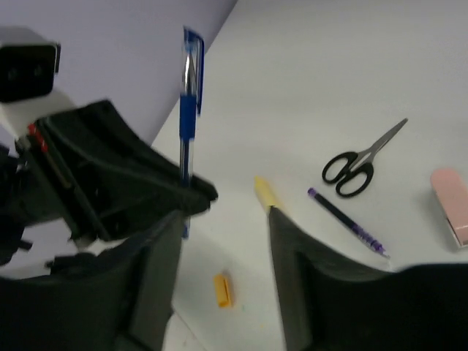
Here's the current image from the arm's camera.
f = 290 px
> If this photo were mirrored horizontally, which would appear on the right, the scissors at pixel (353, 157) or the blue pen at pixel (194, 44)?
The blue pen
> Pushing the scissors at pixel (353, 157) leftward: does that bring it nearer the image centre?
Yes
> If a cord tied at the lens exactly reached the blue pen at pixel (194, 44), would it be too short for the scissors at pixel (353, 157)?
Yes
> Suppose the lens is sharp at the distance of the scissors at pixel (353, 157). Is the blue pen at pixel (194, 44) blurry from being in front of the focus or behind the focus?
In front of the focus
